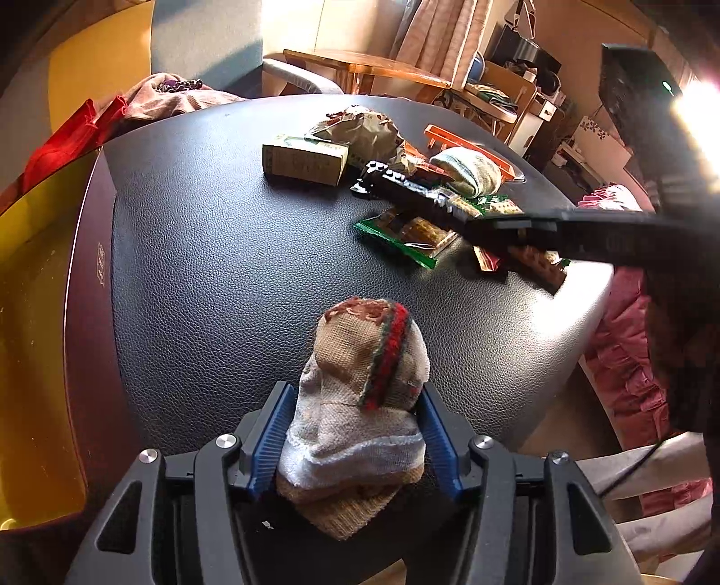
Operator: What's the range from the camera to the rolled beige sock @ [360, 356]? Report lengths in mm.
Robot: 97
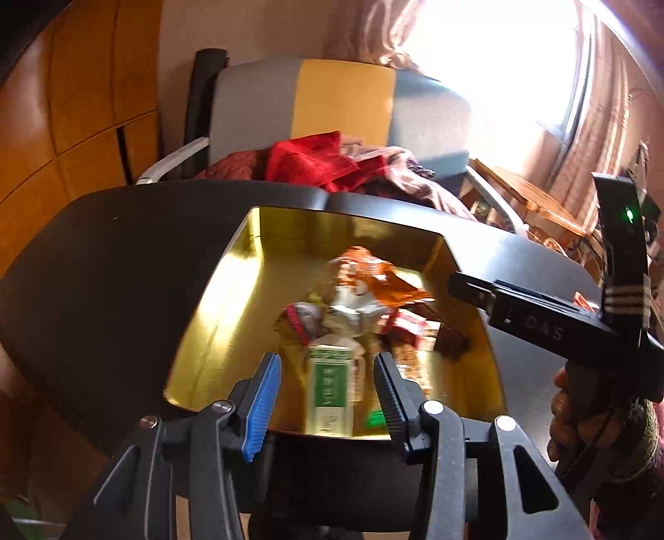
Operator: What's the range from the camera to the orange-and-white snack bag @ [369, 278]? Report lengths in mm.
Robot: 223
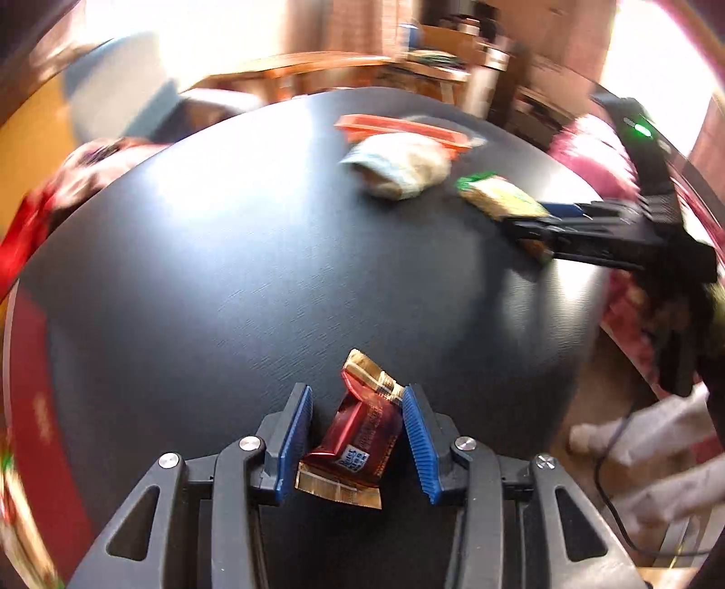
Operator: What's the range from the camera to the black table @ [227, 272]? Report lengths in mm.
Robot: 173
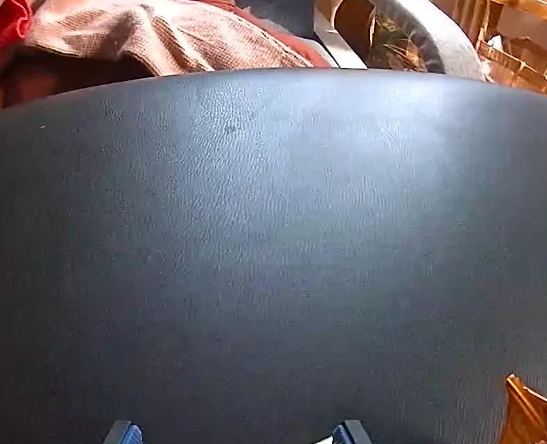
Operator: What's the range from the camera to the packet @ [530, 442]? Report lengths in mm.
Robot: 107
